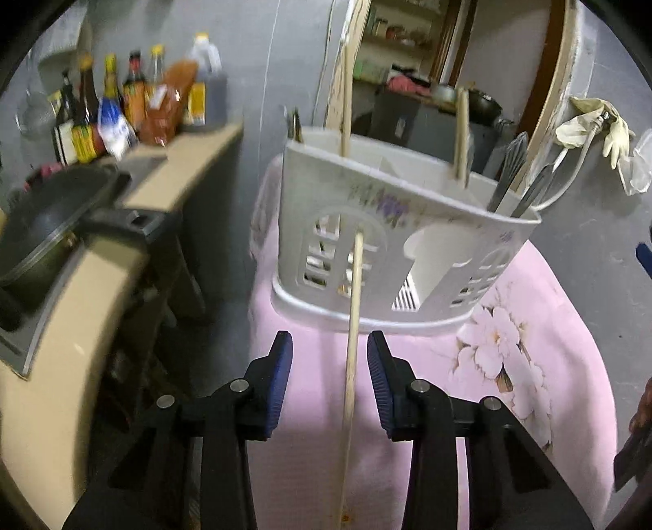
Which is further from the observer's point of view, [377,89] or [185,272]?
[377,89]

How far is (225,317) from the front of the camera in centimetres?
94.7

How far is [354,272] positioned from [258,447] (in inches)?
4.62

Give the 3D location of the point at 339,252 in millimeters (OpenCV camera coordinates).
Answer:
(7, -13, 142)

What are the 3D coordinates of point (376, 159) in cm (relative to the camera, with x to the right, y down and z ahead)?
(3.4, -8.1, 16.0)

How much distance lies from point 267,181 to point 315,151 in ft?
1.20

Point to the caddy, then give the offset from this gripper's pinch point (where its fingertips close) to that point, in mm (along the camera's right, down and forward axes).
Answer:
(408, 228), offset (41, -58, -9)

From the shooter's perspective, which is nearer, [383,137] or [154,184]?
[154,184]

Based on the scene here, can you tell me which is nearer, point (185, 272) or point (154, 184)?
point (154, 184)

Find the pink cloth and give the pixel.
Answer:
[550, 367]

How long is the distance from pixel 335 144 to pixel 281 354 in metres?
0.13

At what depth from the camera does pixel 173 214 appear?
155 millimetres

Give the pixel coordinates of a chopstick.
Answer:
(351,347)

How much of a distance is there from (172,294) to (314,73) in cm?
83.9

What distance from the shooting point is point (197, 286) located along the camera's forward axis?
2.908 ft

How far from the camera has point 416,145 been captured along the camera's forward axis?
92.5 centimetres

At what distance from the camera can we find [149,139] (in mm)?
376

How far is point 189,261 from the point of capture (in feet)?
2.72

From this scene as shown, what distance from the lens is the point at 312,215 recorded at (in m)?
0.13

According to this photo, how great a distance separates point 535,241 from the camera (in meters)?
0.73
